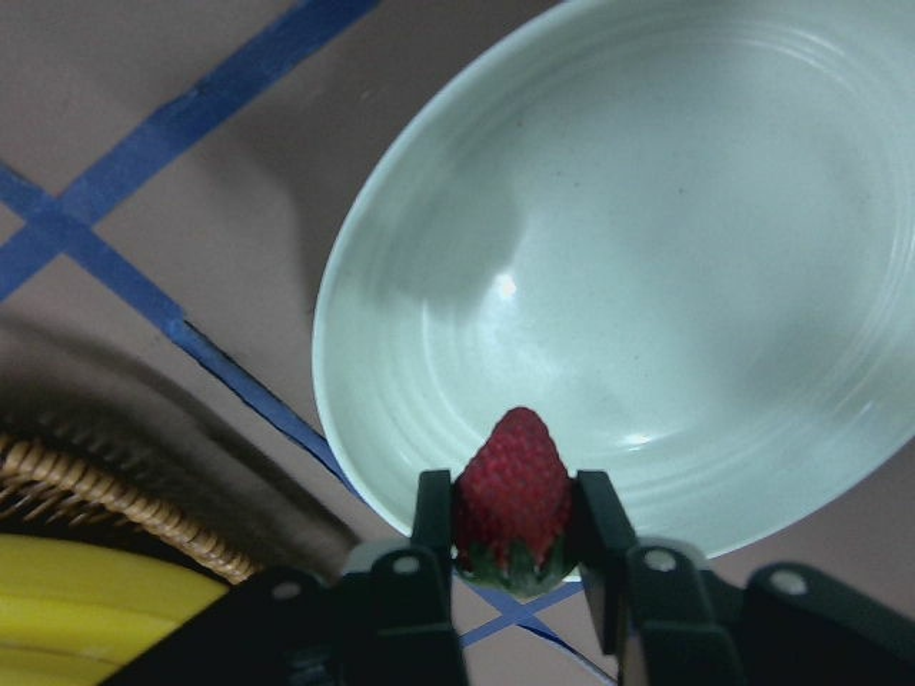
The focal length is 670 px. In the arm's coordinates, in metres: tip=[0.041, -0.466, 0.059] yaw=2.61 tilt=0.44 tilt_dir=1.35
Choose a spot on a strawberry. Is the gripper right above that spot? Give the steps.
Strawberry: at (512, 492)
Spot straight below the gripper: (516, 503)
Gap right in the picture ~ -0.003 m
Gap up in the picture ~ 0.019 m
Picture right, in the arm's axes = (cos(yaw), sin(yaw)) = (cos(2.61), sin(2.61)) = (-0.862, 0.507)
Picture up, in the arm's axes = (-sin(yaw), cos(yaw)) = (-0.507, -0.862)
Move = gap right * picture right + gap up * picture up = -0.003 * (-0.862, 0.507) + 0.019 * (-0.507, -0.862) = (-0.007, -0.018) m
New position = tip + move = (0.041, -0.466) + (-0.007, -0.018) = (0.034, -0.484) m
Distance to move = sqrt((-0.007)**2 + (-0.018)**2) = 0.019 m
Lined up (within 0.02 m)? 0.019 < 0.02, so yes
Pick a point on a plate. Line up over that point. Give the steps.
Plate: at (636, 232)
Spot straight below the gripper: (516, 503)
Gap right in the picture ~ 0.042 m
Gap up in the picture ~ 0.042 m
Picture right, in the arm's axes = (cos(yaw), sin(yaw)) = (cos(2.61), sin(2.61)) = (-0.862, 0.507)
Picture up, in the arm's axes = (-sin(yaw), cos(yaw)) = (-0.507, -0.862)
Move = gap right * picture right + gap up * picture up = 0.042 * (-0.862, 0.507) + 0.042 * (-0.507, -0.862) = (-0.057, -0.015) m
New position = tip + move = (0.041, -0.466) + (-0.057, -0.015) = (-0.016, -0.481) m
Distance to move = sqrt((-0.057)**2 + (-0.015)**2) = 0.059 m
Already lined up (within 0.02 m)? 0.059 >= 0.02, so no
